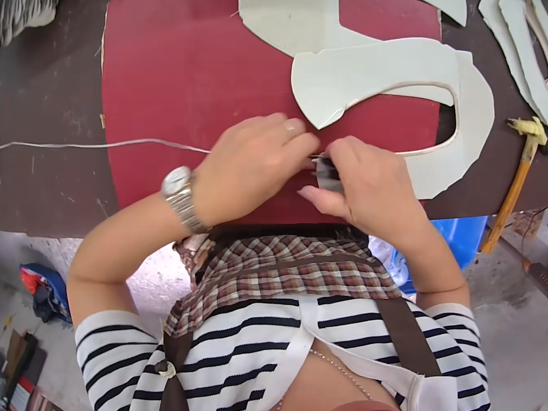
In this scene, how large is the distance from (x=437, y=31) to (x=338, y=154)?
204 mm

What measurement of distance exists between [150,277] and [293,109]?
4.332ft

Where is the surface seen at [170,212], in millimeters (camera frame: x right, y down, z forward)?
(-92, 6, 208)

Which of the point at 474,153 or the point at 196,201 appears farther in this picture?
the point at 474,153

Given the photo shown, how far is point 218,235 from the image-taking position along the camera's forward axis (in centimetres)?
41.0

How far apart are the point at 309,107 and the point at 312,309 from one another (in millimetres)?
192

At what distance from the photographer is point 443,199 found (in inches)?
10.51

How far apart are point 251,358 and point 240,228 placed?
24.2 centimetres

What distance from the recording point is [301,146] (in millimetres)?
207

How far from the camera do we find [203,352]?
0.176 meters

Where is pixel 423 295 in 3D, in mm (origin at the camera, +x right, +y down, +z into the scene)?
(224, 138, 312)

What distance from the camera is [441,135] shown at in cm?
24.2

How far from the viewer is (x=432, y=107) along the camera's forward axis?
0.750 feet

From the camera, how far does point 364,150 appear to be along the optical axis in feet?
0.709

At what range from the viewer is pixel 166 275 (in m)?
1.235

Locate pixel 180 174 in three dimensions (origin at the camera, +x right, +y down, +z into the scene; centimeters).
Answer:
(-8.4, -2.8, 21.2)

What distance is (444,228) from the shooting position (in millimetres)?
1032

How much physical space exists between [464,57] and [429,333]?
0.321m

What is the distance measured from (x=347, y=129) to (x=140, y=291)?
1.494 metres
